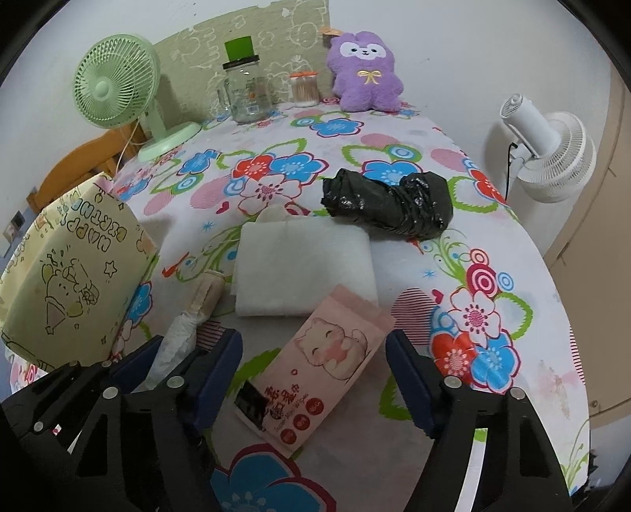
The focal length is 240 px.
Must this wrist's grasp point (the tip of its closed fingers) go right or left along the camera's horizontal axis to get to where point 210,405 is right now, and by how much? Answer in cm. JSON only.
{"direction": "left", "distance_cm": 3.9}

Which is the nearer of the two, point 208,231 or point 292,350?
point 292,350

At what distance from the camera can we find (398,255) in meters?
0.165

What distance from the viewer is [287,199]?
0.714 feet

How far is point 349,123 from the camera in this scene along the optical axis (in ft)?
1.108

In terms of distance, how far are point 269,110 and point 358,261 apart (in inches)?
16.74

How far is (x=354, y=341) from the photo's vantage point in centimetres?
11.5

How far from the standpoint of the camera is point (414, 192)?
159 mm

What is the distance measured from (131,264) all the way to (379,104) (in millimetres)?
455

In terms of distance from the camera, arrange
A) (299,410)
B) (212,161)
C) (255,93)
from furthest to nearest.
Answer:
1. (255,93)
2. (212,161)
3. (299,410)

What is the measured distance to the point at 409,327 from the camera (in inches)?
5.19

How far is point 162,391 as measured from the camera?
0.065 metres

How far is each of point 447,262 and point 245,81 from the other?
44.7 cm

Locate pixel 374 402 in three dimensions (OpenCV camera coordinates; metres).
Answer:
(0.032, 0.068, 0.110)

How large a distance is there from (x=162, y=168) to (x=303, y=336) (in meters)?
0.410

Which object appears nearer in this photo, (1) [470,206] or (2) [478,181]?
(1) [470,206]

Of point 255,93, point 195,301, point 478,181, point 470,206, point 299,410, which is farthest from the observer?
point 255,93

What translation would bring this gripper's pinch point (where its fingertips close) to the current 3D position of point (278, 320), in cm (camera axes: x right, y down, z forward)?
(-2.3, -0.6, 1.7)

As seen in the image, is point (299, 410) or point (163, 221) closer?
point (299, 410)

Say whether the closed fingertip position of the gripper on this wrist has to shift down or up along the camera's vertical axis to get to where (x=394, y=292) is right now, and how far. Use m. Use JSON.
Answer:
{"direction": "up", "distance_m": 0.022}

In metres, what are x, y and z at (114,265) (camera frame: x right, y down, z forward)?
(-0.159, -0.003, 0.146)

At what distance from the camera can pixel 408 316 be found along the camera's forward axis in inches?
5.38

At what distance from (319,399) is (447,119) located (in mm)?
694

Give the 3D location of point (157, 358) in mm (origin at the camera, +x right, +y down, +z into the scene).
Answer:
(-88, 50, 110)

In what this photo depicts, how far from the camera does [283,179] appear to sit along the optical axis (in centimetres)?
24.4

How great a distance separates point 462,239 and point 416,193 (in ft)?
0.182

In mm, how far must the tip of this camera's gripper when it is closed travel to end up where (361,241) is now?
66
